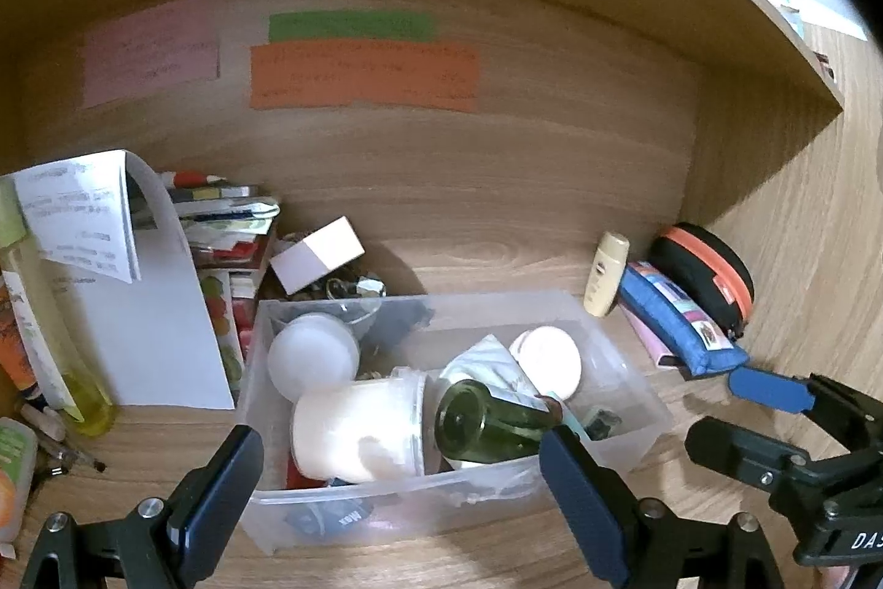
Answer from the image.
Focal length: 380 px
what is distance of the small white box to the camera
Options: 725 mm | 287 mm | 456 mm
287 mm
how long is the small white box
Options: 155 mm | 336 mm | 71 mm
71 mm
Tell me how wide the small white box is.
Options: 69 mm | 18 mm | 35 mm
35 mm
